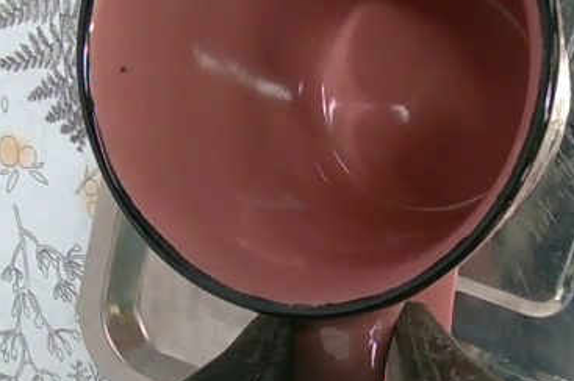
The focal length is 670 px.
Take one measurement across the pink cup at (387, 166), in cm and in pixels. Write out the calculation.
Actual size ≈ 8.0 cm
Edge pixels: (100, 166), (543, 166)
Size in pixels = 543 − 100 = 443 px
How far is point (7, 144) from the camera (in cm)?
28.0
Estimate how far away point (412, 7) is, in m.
0.162
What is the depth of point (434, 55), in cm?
16.5
